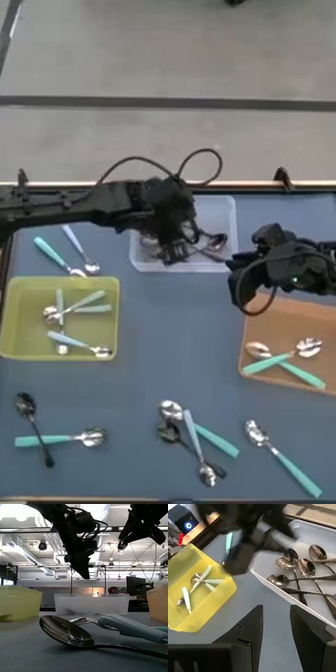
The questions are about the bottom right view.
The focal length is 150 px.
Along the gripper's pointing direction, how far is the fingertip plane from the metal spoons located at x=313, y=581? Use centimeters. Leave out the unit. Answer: 24.7
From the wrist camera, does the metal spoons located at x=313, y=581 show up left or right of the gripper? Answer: right
